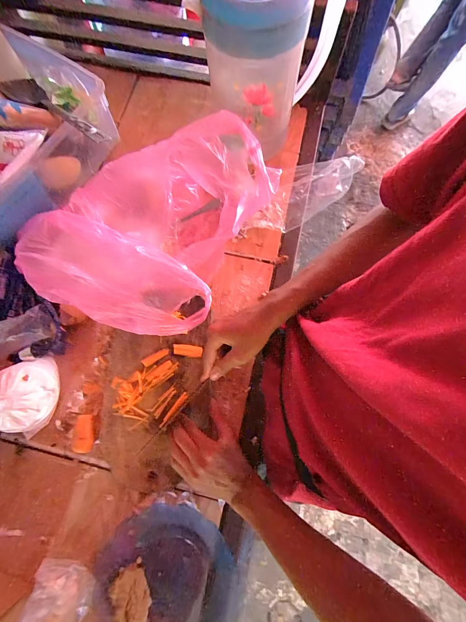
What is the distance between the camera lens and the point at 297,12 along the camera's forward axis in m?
0.38

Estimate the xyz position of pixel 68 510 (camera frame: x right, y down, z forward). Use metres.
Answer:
(-0.246, 0.297, 0.442)

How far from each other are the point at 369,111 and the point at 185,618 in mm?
2434

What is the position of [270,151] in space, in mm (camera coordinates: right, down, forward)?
(75, -323, 599)

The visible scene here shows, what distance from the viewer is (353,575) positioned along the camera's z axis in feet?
0.95

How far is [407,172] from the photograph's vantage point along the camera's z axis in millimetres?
306

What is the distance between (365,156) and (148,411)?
199.2 cm

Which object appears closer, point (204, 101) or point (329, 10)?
point (329, 10)

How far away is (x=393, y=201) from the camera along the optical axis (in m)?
0.33

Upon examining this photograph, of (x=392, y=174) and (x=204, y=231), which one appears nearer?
(x=392, y=174)

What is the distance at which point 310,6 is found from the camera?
1.298ft

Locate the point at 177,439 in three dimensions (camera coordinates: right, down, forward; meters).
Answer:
(-0.077, 0.179, 0.415)

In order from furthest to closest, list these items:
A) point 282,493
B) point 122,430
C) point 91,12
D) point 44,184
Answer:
point 91,12
point 44,184
point 122,430
point 282,493

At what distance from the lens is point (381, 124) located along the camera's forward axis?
1867 mm

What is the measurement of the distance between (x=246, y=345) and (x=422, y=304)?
0.22 metres

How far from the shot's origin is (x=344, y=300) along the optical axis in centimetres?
33.3

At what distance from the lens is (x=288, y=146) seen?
64.4 centimetres

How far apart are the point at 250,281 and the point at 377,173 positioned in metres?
1.61

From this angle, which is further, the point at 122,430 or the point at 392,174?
the point at 122,430

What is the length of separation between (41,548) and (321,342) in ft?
1.61

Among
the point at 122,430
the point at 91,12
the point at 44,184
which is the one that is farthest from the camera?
the point at 91,12

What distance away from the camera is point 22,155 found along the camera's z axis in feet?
1.54

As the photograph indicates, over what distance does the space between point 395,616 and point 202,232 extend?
0.55m
